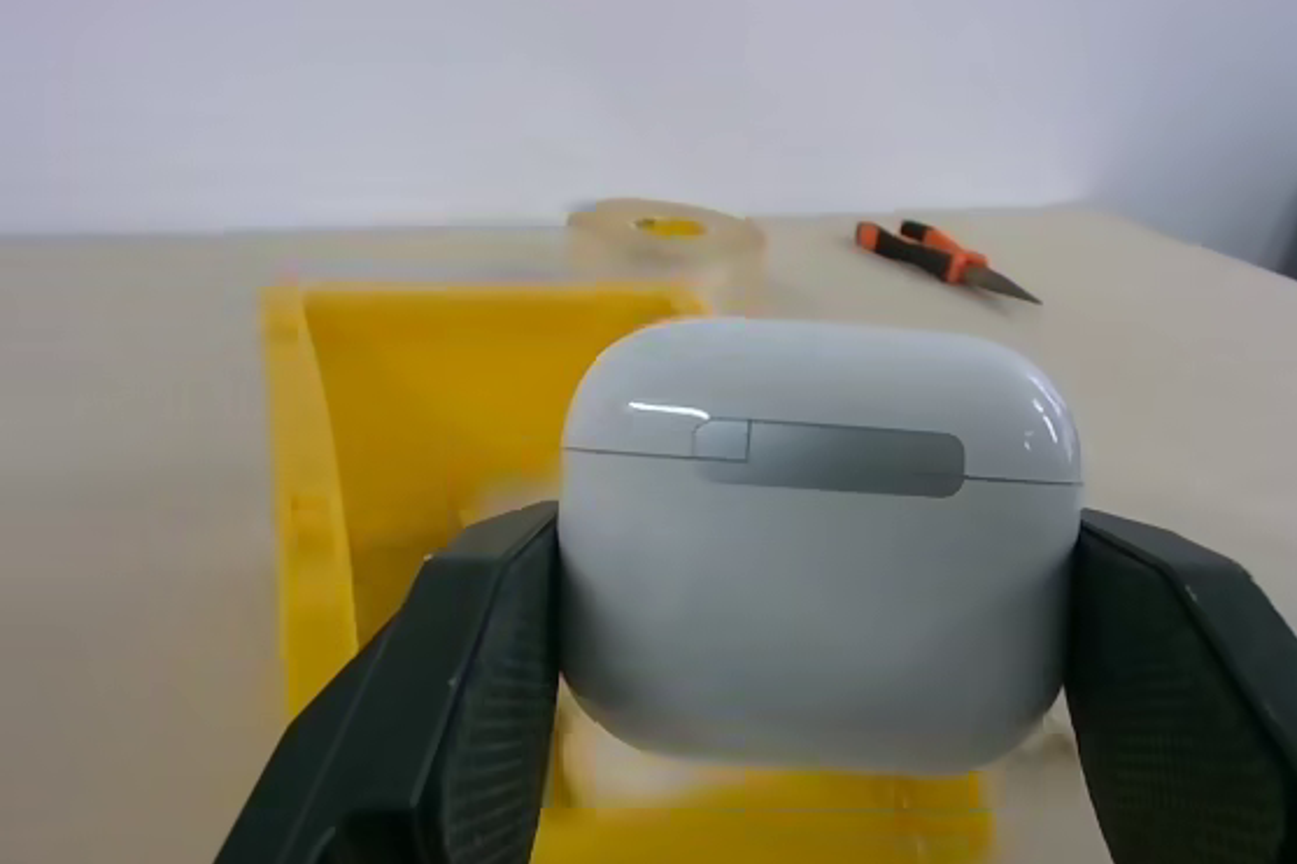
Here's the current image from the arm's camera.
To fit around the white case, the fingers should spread 49 mm.
